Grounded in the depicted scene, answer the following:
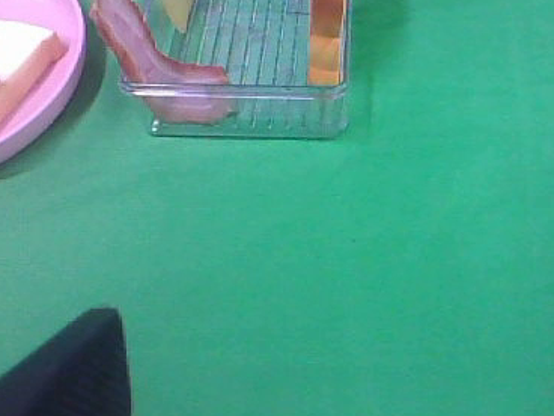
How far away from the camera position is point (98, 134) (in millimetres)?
482

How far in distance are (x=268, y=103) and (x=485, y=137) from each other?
5.39 inches

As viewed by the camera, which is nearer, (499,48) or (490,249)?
(490,249)

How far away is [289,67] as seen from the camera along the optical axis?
0.51m

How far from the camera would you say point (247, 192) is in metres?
0.45

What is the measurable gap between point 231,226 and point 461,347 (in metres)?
0.14

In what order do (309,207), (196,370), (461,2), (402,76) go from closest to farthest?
(196,370) → (309,207) → (402,76) → (461,2)

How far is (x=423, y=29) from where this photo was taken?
522mm

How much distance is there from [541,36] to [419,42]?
0.282ft

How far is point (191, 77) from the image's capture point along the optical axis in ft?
1.60

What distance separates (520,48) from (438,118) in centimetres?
8.9

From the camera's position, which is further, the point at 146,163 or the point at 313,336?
the point at 146,163

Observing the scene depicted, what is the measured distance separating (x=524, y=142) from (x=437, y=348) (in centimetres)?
15.2

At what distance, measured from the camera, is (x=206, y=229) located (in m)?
0.43

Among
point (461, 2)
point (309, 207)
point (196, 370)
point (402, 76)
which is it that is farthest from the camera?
point (461, 2)

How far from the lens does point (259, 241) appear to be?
16.81 inches

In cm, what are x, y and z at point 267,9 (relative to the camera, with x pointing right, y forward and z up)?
(-0.7, 54.3, 14.4)

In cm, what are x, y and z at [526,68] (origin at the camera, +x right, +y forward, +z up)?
(16.8, 49.3, 9.4)

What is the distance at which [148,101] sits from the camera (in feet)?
1.53

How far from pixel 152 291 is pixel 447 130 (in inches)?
7.99

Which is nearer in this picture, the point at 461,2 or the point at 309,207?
the point at 309,207

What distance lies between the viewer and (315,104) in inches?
17.93

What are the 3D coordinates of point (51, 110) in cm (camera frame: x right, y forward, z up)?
(-13.6, 47.0, 5.9)
